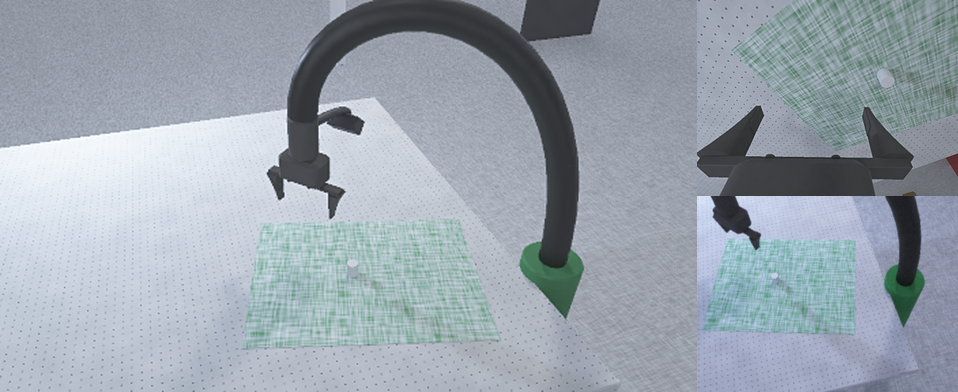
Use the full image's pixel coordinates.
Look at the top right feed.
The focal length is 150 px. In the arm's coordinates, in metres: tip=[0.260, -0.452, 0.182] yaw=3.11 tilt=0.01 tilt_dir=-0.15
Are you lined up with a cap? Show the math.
Cap: at (885, 78)
Spot straight below the gripper: (819, 66)
Error right in the picture ≈ 0.081 m
Error up in the picture ≈ -0.004 m
Picture right, in the arm's axes = (cos(yaw), sin(yaw)) = (cos(3.11), sin(3.11)) = (-1.000, 0.032)
Picture up, in the arm's axes = (-sin(yaw), cos(yaw)) = (-0.032, -1.000)
Move = error right × picture right + error up × picture up = 0.081 × (-1.000, 0.032) + (-0.004) × (-0.032, -1.000) = (-0.081, 0.007) m
New position = tip + move = (0.260, -0.452) + (-0.081, 0.007) = (0.179, -0.445) m
Distance to move = √((-0.081)² + 0.007²) = 0.081 m
Lined up (within 0.02 m)? 0.081 ≥ 0.02, so no
